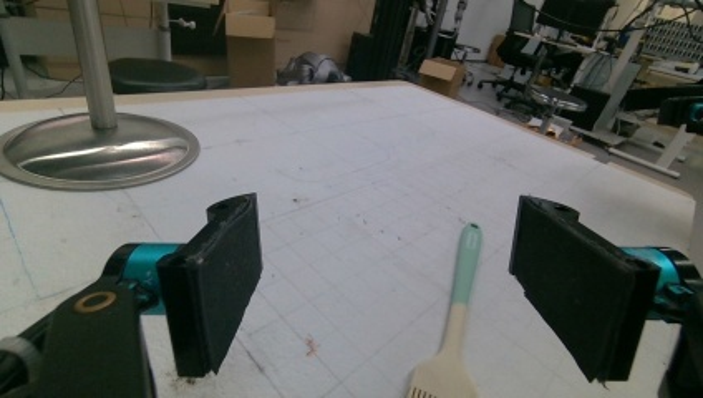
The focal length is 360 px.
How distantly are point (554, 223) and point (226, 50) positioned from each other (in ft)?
10.026

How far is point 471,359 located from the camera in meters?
0.198

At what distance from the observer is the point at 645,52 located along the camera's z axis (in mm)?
3158

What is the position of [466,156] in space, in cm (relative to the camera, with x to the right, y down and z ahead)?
(14.7, -5.4, 46.2)

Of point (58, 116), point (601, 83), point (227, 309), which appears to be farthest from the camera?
point (601, 83)

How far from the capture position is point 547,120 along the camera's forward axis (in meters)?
2.260

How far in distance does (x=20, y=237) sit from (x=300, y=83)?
2.675 meters

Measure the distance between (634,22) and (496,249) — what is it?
156.04 inches

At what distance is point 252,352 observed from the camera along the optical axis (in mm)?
177

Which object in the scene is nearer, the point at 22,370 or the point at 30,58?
the point at 22,370

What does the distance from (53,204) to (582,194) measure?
0.514m

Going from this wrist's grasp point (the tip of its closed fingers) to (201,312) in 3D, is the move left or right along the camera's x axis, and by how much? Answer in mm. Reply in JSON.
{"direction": "left", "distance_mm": 38}

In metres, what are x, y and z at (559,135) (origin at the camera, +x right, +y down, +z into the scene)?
(1.589, -0.487, 2.737)

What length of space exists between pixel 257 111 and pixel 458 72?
292.6 centimetres

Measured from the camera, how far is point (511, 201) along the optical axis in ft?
1.226

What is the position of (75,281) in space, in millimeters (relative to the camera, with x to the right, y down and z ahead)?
(-149, 44, 193)

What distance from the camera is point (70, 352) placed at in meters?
0.050

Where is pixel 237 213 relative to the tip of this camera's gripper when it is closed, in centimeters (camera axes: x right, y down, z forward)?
(-3.7, -0.4, -2.6)

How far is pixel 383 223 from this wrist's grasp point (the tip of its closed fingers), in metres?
0.183

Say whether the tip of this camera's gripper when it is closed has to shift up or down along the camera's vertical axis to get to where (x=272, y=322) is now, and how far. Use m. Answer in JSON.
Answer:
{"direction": "down", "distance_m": 0.059}

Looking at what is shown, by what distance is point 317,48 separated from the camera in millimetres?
3193

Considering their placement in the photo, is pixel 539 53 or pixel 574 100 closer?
pixel 574 100

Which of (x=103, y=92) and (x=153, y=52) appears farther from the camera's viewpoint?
(x=153, y=52)

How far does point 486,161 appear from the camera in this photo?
18.12 inches

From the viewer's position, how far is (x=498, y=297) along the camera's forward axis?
0.801 feet

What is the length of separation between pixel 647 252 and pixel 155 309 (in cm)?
10.3

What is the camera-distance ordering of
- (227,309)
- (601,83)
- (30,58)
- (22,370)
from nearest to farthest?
(22,370) → (227,309) → (30,58) → (601,83)
